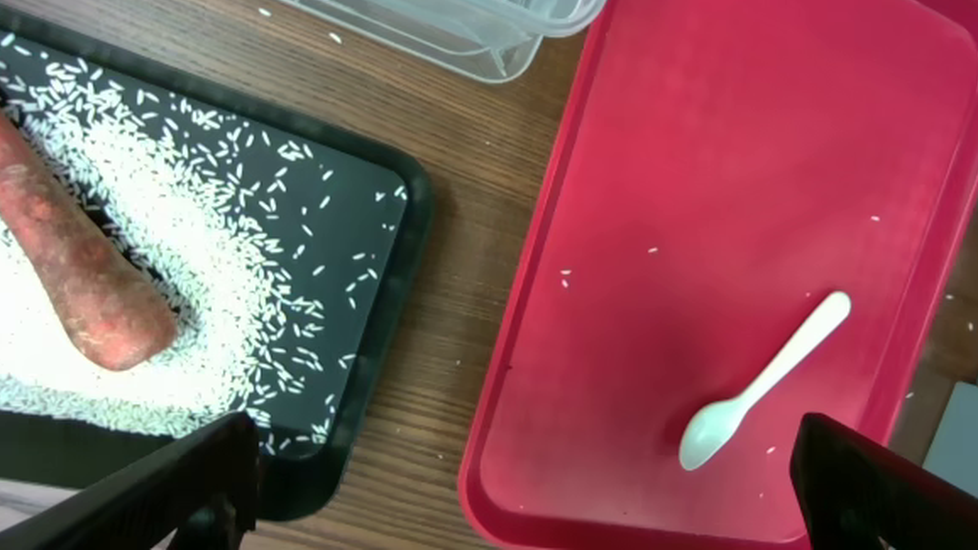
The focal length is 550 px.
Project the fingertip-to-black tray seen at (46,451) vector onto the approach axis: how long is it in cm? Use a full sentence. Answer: The approach-axis offset between the TCP and the black tray seen at (46,451) is 11.3 centimetres.
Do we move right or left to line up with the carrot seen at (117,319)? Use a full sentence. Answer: For alignment with the carrot seen at (117,319), the direction of travel is left.
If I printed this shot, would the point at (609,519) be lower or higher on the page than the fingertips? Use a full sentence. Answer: In the shot, the point at (609,519) appears lower than the fingertips.
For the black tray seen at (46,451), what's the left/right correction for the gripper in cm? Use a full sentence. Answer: Compared with the fingertips, the black tray seen at (46,451) sits off to the side by 22.4 centimetres to the left.
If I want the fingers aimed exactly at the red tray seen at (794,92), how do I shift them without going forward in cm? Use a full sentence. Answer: The horizontal and vertical correction to target the red tray seen at (794,92) is 16.4 centimetres to the right and 0.9 centimetres up.
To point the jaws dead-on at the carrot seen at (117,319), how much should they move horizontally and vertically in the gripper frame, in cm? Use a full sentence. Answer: The alignment correction needed for the carrot seen at (117,319) in the gripper frame is 17.5 centimetres to the left and 5.7 centimetres down.
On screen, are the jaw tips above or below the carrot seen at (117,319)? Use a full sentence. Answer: In the picture, the jaw tips are below the carrot seen at (117,319).
